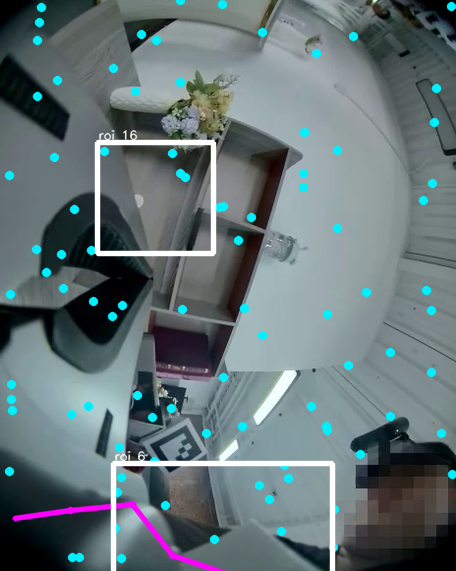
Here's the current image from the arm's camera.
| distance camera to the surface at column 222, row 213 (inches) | 20 |
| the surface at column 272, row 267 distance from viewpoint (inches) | 24 |
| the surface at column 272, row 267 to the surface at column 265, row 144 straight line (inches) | 18 |
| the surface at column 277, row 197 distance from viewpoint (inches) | 16 |
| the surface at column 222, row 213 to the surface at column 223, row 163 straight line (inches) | 7 |
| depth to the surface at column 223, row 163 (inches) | 17 |
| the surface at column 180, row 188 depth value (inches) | 17 |
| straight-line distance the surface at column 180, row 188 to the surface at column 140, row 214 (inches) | 6 |
